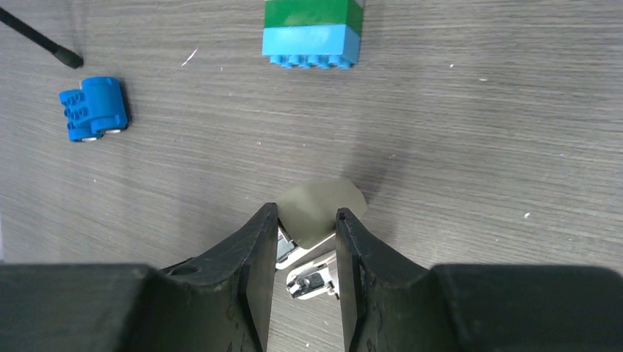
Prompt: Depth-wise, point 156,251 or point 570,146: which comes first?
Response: point 570,146

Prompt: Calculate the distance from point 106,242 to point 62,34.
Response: 10.4 inches

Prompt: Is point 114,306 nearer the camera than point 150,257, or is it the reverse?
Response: point 114,306

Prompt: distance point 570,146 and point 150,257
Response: 16.0 inches

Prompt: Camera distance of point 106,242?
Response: 15.9 inches

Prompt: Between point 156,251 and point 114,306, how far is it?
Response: 14.8 inches

